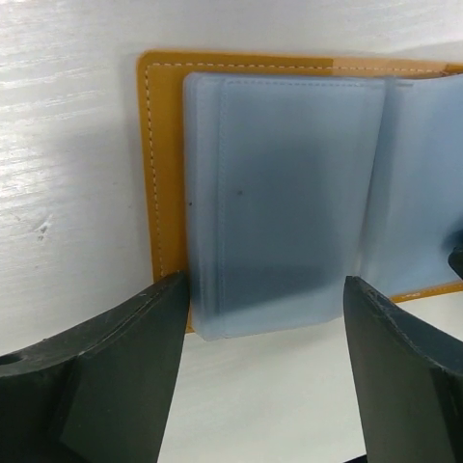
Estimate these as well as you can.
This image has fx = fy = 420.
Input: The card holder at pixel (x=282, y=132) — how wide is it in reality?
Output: 2.5 inches
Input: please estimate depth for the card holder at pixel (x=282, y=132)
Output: 5.1 inches
